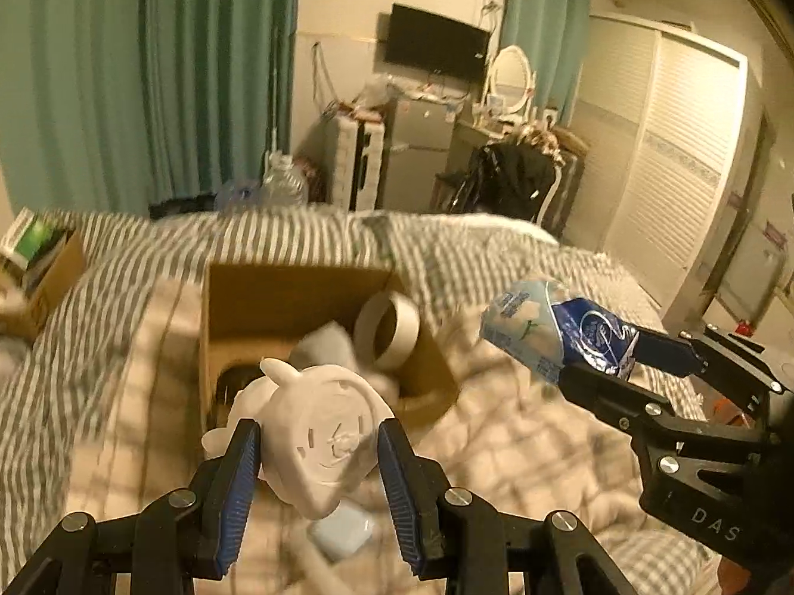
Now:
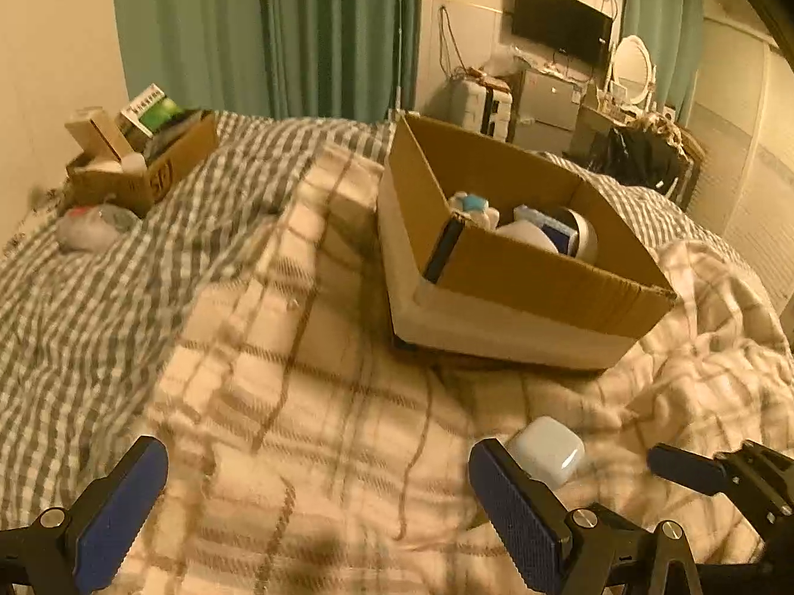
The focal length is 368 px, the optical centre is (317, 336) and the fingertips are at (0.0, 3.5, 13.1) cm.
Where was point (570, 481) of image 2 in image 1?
[360, 550]
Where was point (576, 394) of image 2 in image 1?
[367, 480]
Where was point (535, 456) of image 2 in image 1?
[326, 537]
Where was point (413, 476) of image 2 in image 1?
[241, 557]
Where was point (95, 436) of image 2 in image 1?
[33, 544]
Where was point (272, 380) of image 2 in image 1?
[130, 508]
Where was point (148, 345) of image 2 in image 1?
[53, 476]
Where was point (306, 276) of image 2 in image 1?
[141, 430]
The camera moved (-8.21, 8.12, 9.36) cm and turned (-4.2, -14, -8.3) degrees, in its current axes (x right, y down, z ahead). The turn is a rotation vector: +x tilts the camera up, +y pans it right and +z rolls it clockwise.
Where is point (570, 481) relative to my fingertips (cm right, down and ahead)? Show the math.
Match in image 1: (360, 550)
Lens distortion: too large to triangulate
Depth ≈ 18.0 cm
Right of the camera ≈ 16.2 cm
Down from the camera ≈ 9.3 cm
Offset = (right, down, depth) - fingertips = (16.2, 9.3, 18.0) - (0.0, 3.5, 13.1) = (16.2, 5.8, 4.9) cm
Between the fingers? no
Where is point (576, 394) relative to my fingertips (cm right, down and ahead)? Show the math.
Match in image 1: (367, 480)
Lens distortion: too large to triangulate
Depth ≈ 21.4 cm
Right of the camera ≈ 18.6 cm
Down from the camera ≈ 4.2 cm
Offset = (right, down, depth) - fingertips = (18.6, 4.2, 21.4) - (0.0, 3.5, 13.1) = (18.6, 0.7, 8.3) cm
Between the fingers? no
